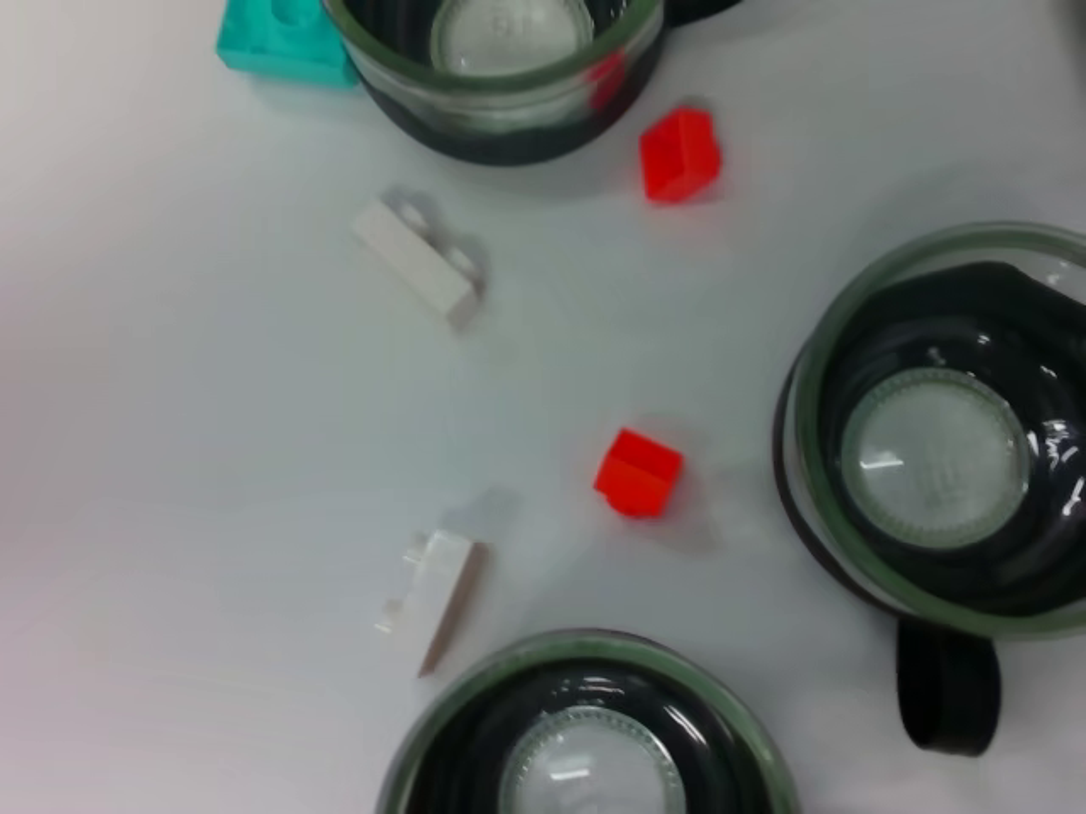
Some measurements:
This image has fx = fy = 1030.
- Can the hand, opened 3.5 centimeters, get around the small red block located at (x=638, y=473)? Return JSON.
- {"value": true}
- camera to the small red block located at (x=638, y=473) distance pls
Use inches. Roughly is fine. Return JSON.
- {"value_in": 9}
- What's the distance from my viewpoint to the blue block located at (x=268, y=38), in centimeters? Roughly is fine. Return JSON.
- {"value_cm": 25}
